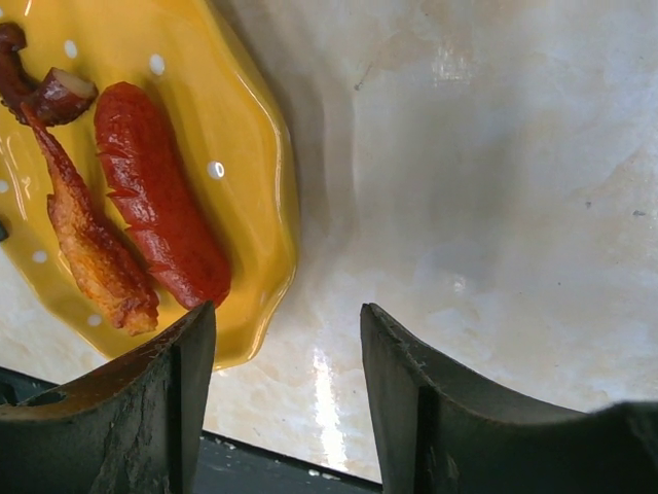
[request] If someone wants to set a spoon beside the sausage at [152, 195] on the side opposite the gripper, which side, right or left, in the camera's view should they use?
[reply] left
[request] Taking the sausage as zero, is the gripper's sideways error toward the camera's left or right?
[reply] right
